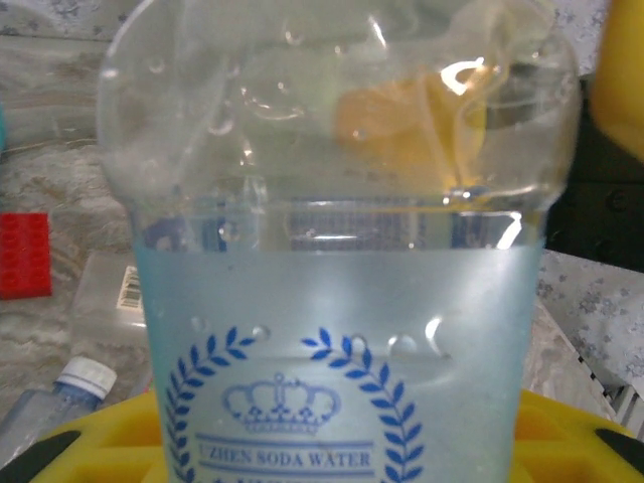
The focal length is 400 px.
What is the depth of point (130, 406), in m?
0.072
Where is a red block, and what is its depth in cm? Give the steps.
Location: (25, 277)
Opposite edges: (26, 214), (26, 297)
Size in the image = 297 − 214 = 83 px
Physical size ≈ 6.4 cm
Depth = focal length × physical size ÷ size in the image = 400 × 6.4 ÷ 83 = 30.8 cm
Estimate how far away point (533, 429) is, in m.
0.063
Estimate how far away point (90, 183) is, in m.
0.360
